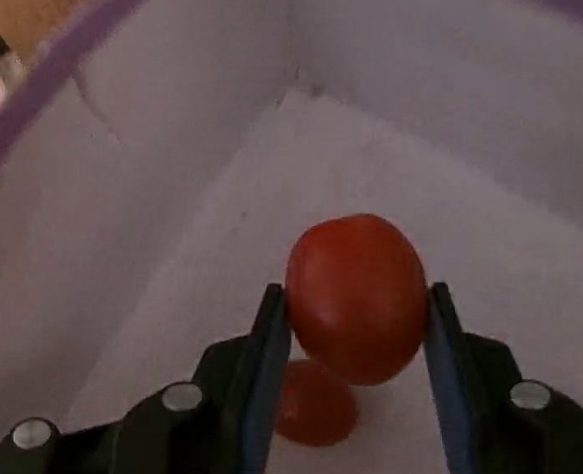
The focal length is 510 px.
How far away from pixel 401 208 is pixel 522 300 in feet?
0.223

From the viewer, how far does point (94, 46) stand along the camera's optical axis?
138 millimetres

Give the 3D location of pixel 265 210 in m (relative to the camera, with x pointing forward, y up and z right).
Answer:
(0.229, 0.012, -0.012)

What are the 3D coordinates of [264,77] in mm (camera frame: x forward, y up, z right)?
(219, 69, -13)

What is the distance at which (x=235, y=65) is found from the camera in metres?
0.196

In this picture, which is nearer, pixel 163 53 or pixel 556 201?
pixel 163 53

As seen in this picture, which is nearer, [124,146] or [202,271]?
[124,146]

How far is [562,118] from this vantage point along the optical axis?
6.44 inches

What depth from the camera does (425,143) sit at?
23.1 centimetres

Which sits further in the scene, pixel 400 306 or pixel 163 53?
pixel 163 53

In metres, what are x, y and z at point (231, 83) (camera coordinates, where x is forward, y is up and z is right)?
(0.203, 0.062, -0.025)

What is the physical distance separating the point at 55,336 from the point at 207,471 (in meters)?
0.138

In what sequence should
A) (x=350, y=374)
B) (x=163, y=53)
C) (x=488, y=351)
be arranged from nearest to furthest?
(x=488, y=351)
(x=350, y=374)
(x=163, y=53)

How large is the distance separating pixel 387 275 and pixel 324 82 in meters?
0.148

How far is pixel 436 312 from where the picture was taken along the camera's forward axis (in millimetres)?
108

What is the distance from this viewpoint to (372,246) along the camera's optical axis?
0.114 m

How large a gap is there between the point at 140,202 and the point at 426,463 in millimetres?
155

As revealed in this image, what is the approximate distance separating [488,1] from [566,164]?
0.268ft

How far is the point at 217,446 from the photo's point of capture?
0.076m

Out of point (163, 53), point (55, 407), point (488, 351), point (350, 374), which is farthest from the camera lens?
point (55, 407)

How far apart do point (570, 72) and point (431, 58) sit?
54 mm

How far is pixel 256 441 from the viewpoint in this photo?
8.1 centimetres

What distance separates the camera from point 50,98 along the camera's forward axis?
13.6 centimetres
